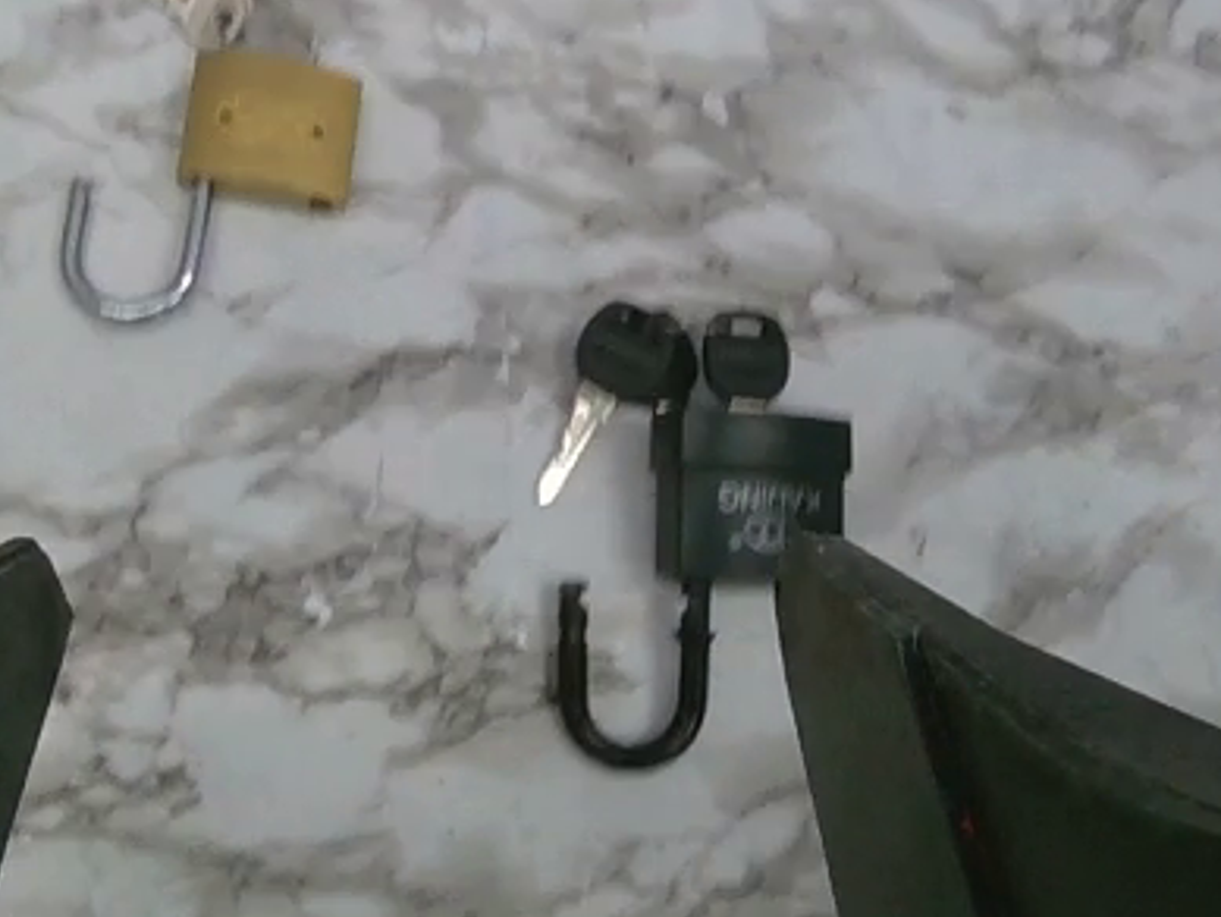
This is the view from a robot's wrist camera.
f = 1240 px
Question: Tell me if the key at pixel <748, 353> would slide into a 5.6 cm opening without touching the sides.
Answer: yes

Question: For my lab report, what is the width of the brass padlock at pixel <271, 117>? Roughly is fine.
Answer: 5 cm

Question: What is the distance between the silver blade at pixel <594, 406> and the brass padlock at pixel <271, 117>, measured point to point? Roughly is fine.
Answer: 12 cm

